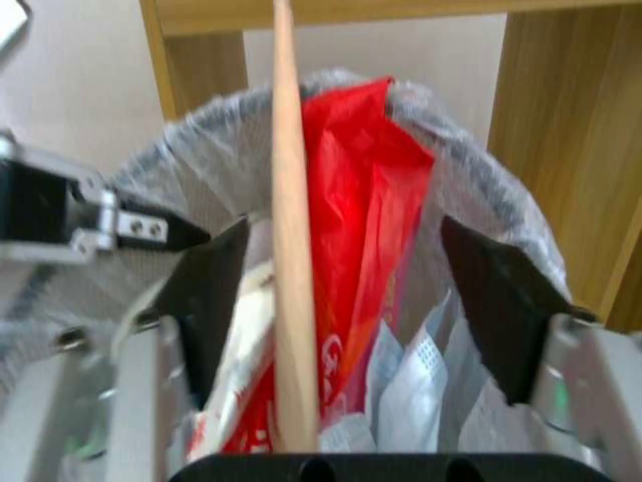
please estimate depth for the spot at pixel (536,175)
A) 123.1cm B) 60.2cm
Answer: B) 60.2cm
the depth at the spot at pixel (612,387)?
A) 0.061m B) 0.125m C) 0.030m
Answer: A) 0.061m
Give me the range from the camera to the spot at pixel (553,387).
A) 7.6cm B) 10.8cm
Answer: A) 7.6cm
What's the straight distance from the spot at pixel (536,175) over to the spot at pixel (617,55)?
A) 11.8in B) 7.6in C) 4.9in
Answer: B) 7.6in
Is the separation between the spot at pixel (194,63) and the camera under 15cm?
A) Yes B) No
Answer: B) No
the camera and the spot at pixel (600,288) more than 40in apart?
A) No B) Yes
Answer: A) No
